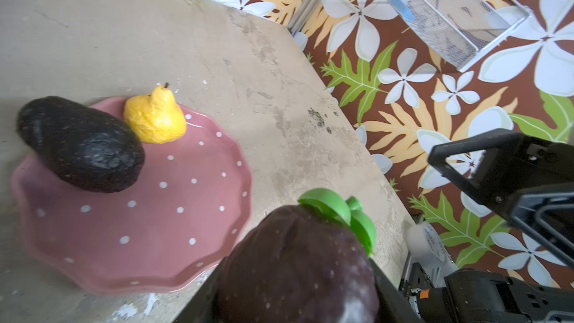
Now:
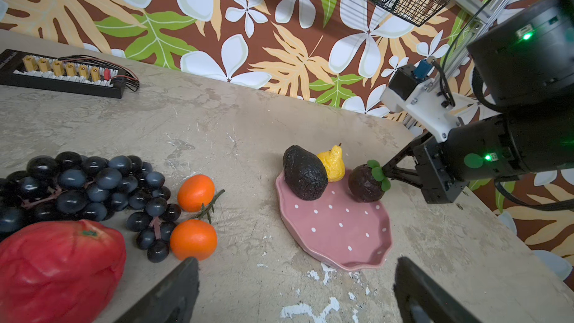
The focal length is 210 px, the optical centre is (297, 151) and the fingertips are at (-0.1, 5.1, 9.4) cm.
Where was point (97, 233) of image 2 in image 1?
out of view
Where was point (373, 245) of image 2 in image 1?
[229, 220]
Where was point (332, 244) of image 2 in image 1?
[162, 249]
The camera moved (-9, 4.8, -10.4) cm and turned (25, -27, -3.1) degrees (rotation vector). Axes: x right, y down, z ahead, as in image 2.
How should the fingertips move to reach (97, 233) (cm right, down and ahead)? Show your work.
Match in image 1: out of view, so can't triangulate
Depth ≈ 15.7 cm
Right of the camera ≈ -15.0 cm
Down from the camera ≈ 5.7 cm
From the fingertips = (right, down, depth) - fingertips = (-15.0, 5.7, 15.7) - (-0.1, 5.1, 9.4) = (-14.9, 0.6, 6.3) cm
Between the fingers? no
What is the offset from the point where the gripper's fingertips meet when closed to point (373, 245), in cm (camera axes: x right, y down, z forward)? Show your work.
Match in image 1: (229, 220)
Lens distortion: small
Without the rotation = (229, 220) rotated by (-25, 27, 3.1) degrees = (320, 339)
Disparity in y = 339 - 245 = 94 px
Pixels from centre = 339 - 151 = 188 px
Depth = (focal length * move down - pixels from centre * move ahead) / disparity = (210 * 4.8 - 188 * (-10.4)) / 94 = (1008 - (-1955.2)) / 94 = 2963.2 / 94 = 31.5 cm
Right of the camera ≈ 11.6 cm
Down from the camera ≈ 13.2 cm
From the fingertips = (right, down, depth) - fingertips = (11.6, 13.2, 31.5) - (-0.1, 5.1, 9.4) = (11.7, 8.1, 22.1) cm
Between the fingers? no
